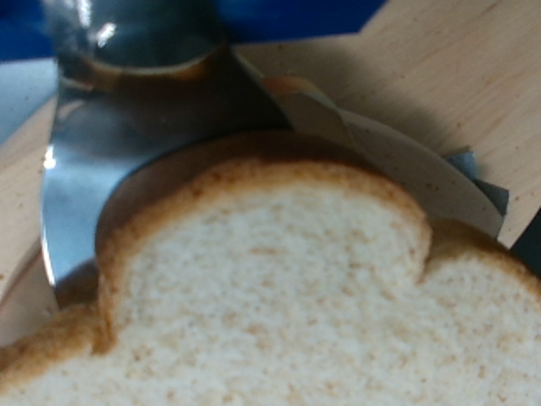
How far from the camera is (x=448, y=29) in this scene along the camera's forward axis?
129 mm

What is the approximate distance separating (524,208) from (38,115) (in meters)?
0.139

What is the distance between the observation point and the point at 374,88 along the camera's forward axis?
0.426 ft

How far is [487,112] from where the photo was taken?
0.467 feet

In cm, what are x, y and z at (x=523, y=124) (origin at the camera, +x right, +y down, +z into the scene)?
(6.9, -2.2, 14.7)

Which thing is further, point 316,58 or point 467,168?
point 467,168

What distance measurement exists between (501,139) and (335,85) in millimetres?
54

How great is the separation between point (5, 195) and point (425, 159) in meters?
0.096

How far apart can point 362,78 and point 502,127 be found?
4.7cm

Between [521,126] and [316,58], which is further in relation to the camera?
[521,126]

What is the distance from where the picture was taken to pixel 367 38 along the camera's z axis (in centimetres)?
12.4

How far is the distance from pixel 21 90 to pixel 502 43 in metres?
0.121

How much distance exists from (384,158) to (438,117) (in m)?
0.029

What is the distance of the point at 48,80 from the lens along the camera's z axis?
12.5 cm

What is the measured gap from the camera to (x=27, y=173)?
0.115 metres

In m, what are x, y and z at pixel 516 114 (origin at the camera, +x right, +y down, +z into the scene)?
(0.066, -0.024, 0.145)

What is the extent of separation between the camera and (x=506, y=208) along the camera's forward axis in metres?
0.136

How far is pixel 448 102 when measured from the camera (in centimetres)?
13.8

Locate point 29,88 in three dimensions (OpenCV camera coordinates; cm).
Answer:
(-6.0, -2.7, 12.5)

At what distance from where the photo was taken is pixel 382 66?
0.420 feet

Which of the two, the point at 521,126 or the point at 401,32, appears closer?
the point at 401,32
